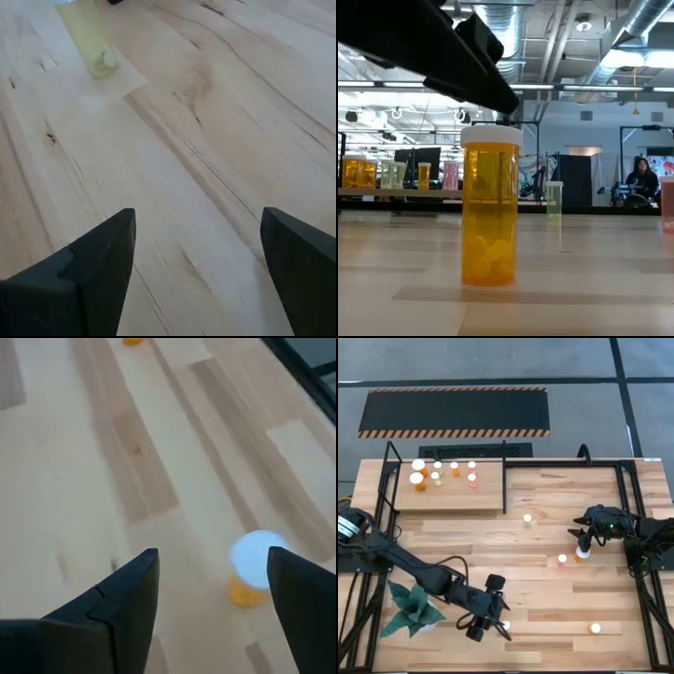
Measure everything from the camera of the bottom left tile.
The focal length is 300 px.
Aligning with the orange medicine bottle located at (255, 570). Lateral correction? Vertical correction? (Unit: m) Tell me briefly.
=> 0.020 m to the right and 0.014 m down.
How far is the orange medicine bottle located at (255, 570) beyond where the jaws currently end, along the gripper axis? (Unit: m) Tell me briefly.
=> Around 0.016 m forward.
